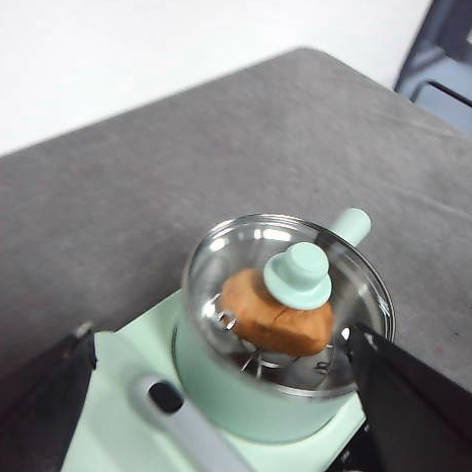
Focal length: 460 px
how much further does the gripper need to advance to be level with the seated lid
I need it in cm.
=> 17.1 centimeters
L/R offset to the seated lid from the tips? I need it in cm.
=> Right by 4.4 centimeters
